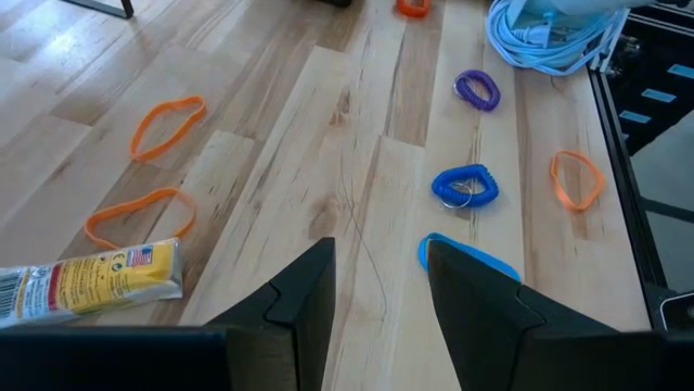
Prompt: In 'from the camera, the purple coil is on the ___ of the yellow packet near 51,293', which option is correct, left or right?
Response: right

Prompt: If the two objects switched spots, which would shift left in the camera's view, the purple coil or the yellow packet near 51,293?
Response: the purple coil

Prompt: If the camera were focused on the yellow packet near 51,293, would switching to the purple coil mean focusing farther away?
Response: yes

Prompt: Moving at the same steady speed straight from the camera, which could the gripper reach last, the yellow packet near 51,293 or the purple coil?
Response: the purple coil

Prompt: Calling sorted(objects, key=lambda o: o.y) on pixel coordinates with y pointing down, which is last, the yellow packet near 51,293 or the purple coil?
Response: the yellow packet

